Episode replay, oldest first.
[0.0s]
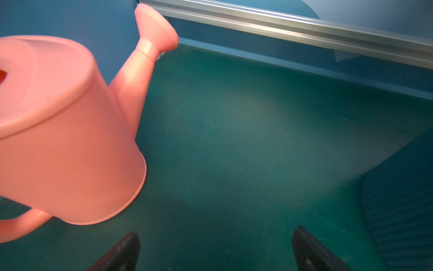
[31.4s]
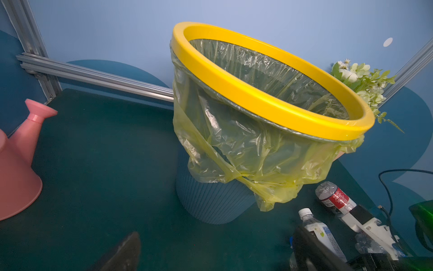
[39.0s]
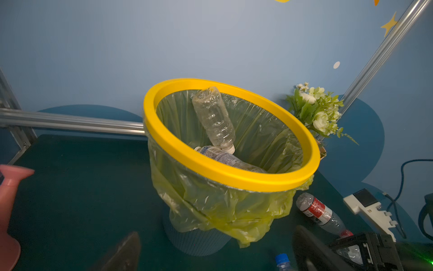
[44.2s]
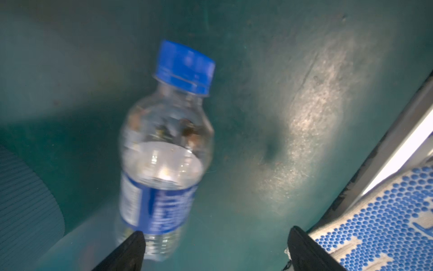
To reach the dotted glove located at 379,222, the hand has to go right.
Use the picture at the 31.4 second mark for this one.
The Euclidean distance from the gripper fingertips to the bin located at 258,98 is 3.8 inches.
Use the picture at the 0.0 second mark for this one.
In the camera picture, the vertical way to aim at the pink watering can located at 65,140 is up.
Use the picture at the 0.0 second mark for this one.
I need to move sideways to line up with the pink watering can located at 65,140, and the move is 3.2 inches to the left.
